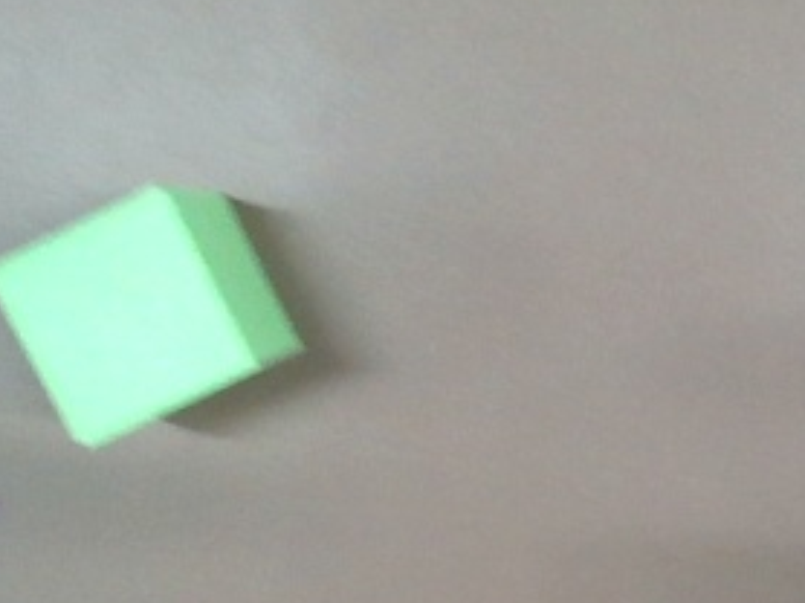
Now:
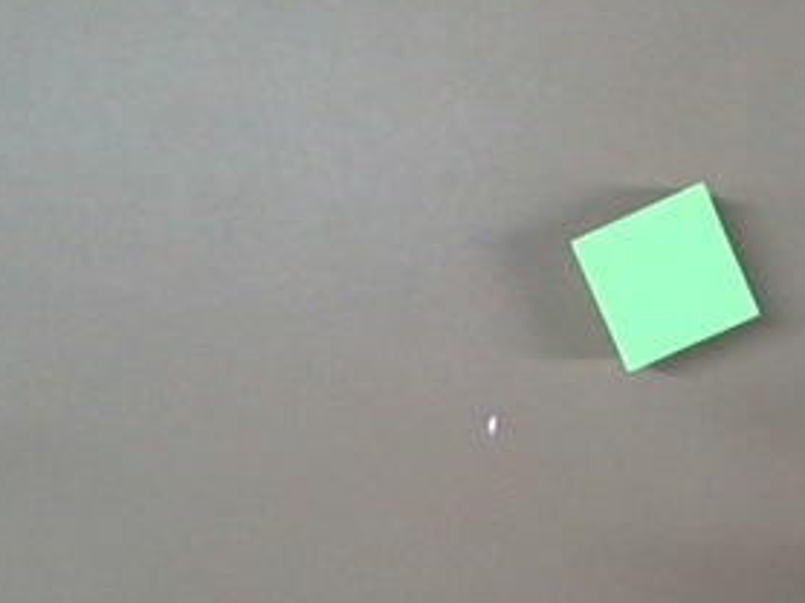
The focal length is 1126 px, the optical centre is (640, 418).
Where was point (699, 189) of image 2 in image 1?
[159, 194]
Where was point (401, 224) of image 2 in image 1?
out of view
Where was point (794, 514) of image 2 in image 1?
out of view
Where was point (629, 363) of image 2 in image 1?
[72, 433]
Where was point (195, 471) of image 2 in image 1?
out of view
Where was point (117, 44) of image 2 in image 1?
out of view
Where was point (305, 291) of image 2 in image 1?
out of view
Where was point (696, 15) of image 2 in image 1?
out of view
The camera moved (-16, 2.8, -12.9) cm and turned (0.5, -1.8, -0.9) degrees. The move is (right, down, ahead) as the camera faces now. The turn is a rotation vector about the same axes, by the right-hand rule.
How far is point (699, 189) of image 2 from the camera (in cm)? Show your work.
Same point in image 1: (159, 194)
Lens distortion: small
Corrected for the turn = (159, 194) rotated by (-0.5, 1.8, 0.9) degrees = (204, 200)
Disparity in x = 204 − 699 = -495 px
Pixels from centre = 204 − 640 = -436 px
Depth = (focal length × move right − pixels from centre × move ahead) ÷ disparity = (1126 × (-16) − (-436) × (-12.9)) ÷ (-495) = (-18016 − 5624.4) ÷ (-495) = -23640.4 ÷ (-495) = 47.8 cm
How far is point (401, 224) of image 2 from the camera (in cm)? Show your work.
Same point in image 1: out of view, so can't triangulate
Estimated depth ≈ 52.6 cm
